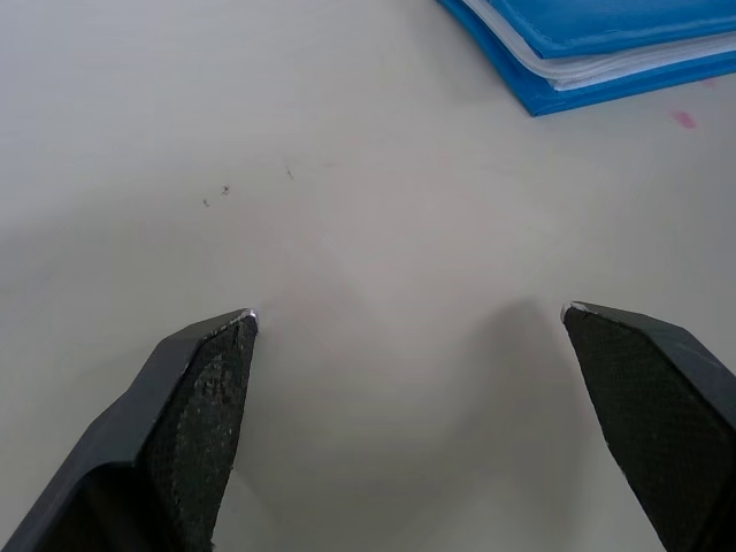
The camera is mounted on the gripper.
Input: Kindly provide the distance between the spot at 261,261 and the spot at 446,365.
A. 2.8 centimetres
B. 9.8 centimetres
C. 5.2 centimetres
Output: C
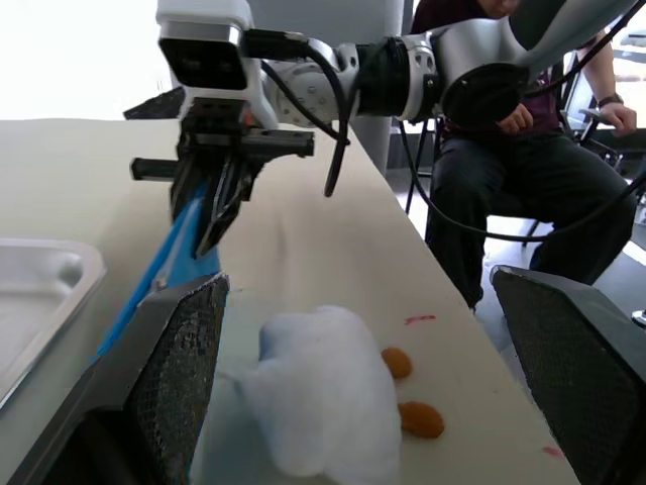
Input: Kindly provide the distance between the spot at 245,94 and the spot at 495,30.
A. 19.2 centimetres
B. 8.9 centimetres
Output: A
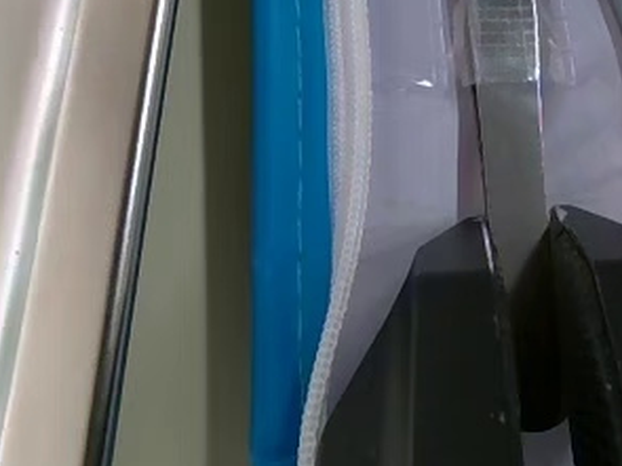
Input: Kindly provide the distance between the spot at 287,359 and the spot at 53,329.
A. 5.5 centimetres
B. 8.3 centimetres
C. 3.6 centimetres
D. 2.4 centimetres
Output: C
